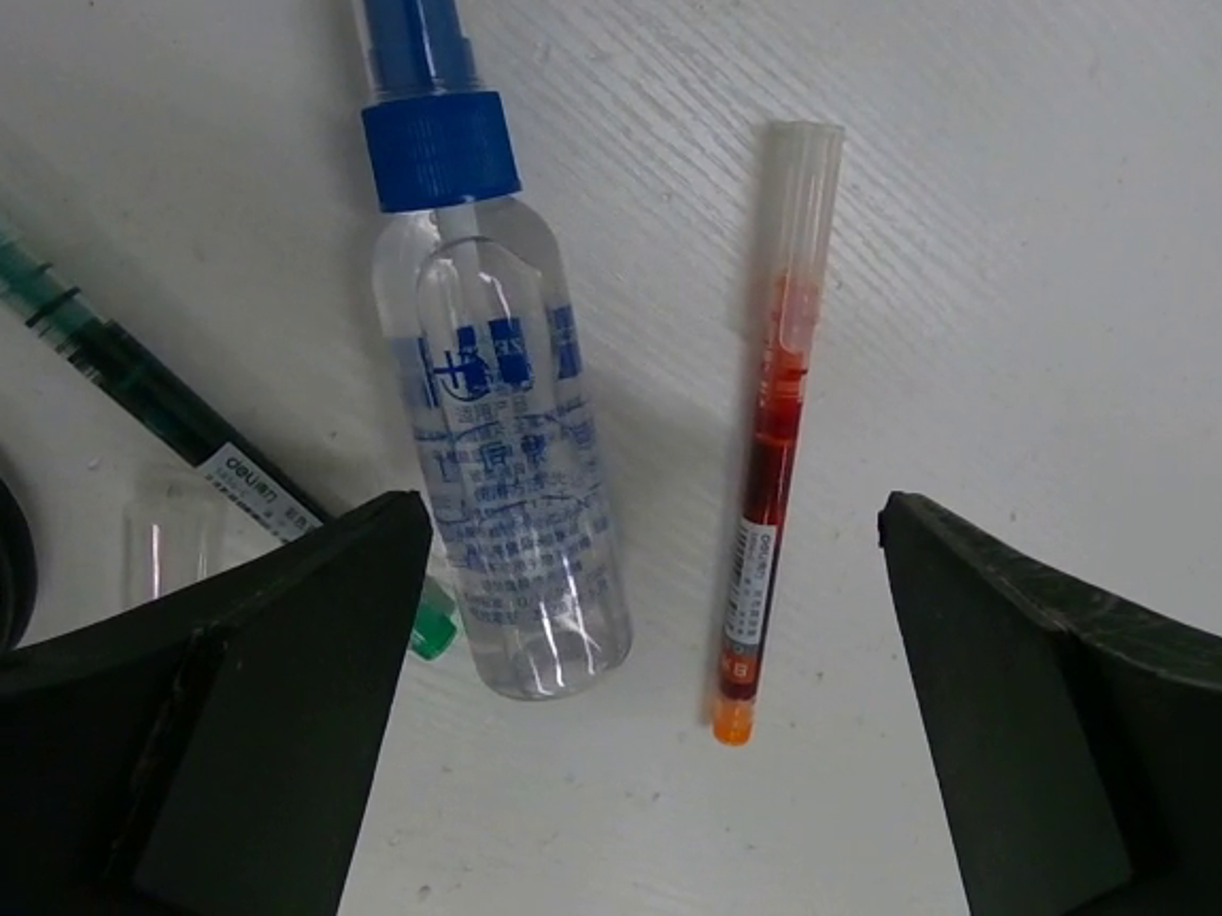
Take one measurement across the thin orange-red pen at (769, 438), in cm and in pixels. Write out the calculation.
Physical size ≈ 14.0 cm
Opposite edges: (733, 745), (806, 124)
Size in the image = √((806 − 733)² + (745 − 124)²) = 625 px
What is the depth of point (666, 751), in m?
0.20
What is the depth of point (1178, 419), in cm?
21.7
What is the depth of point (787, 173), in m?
0.16
